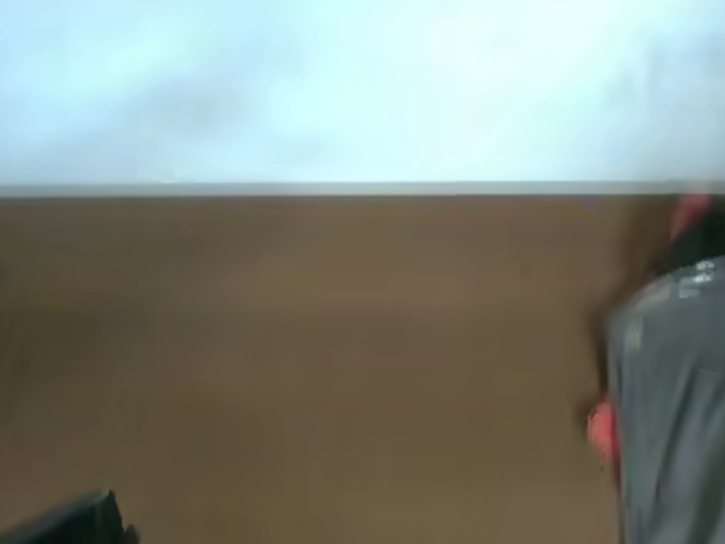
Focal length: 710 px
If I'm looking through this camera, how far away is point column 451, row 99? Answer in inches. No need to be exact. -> Maybe 27 in.
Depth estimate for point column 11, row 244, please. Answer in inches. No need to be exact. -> About 33 in from the camera.
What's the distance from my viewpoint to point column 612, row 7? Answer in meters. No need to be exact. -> Roughly 0.58 m from the viewpoint.
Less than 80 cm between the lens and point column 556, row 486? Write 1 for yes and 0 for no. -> 1
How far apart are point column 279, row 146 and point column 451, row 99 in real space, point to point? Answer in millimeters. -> Roughly 198 mm.
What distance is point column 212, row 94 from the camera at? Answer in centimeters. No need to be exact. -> I'd estimate 72 cm.
